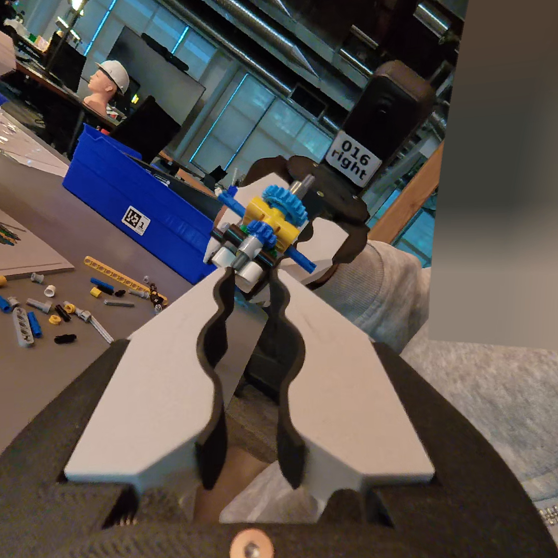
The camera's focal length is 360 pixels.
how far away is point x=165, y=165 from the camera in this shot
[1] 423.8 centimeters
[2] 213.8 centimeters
1
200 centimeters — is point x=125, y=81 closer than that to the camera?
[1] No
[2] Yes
1
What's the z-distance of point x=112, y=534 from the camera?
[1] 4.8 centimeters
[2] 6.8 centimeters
1
